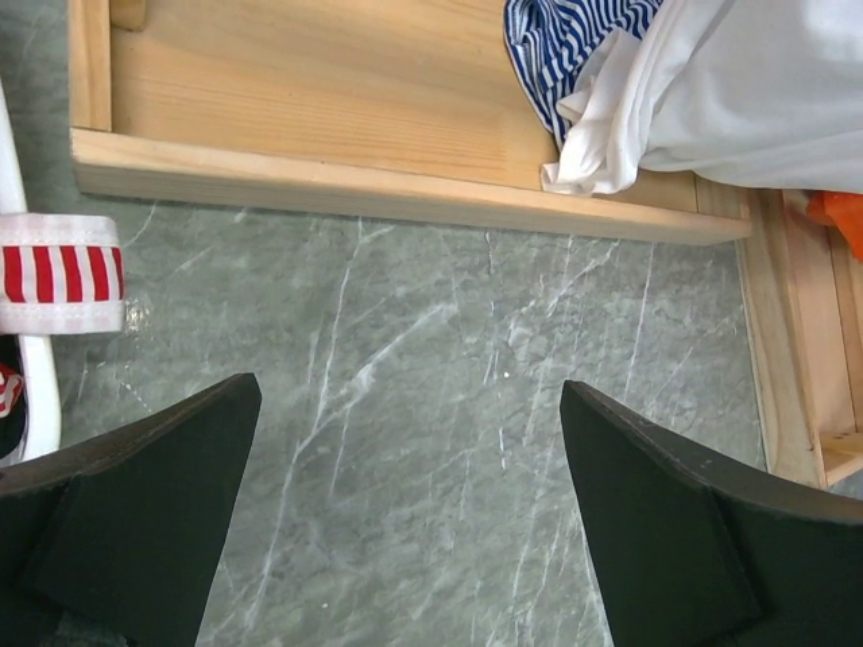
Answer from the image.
Horizontal move in the image needed to bring the white fabric located at x=738, y=90 to the striped cloth located at x=61, y=262: left.
Pushing the striped cloth located at x=61, y=262 to the orange garment located at x=838, y=209 moves it, in depth from the camera, farther
The side of the image the orange garment located at x=838, y=209 must move toward to reach the striped cloth located at x=61, y=262 is the left.
the white fabric located at x=738, y=90 is the destination; in depth from the camera, the striped cloth located at x=61, y=262 goes farther
